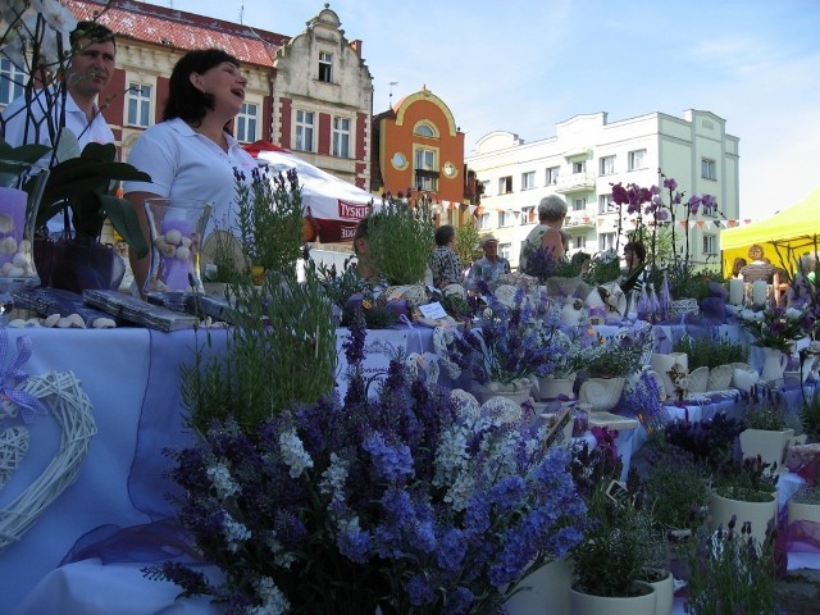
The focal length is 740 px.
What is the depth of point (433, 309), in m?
2.459
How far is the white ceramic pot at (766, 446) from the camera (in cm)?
293.9
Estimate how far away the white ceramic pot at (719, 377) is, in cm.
352.9
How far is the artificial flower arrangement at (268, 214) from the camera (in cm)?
208.4
